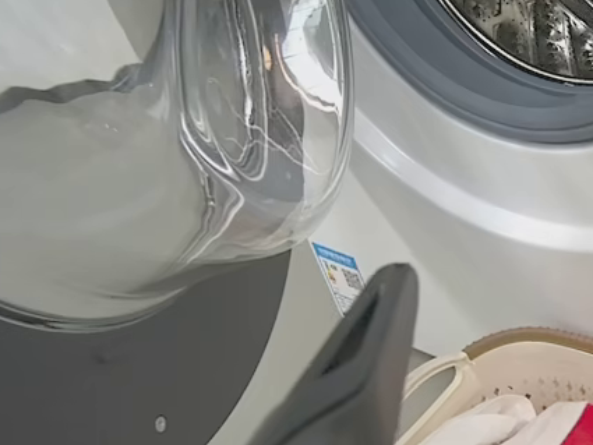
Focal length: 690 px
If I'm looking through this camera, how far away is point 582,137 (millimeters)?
approx. 433 mm
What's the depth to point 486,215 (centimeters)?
approx. 53.5 cm
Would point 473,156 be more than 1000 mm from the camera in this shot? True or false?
false
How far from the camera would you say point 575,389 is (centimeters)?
approx. 52.8 cm
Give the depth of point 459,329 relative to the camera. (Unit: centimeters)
approx. 64.9 cm
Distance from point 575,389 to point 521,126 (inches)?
approx. 8.9 in
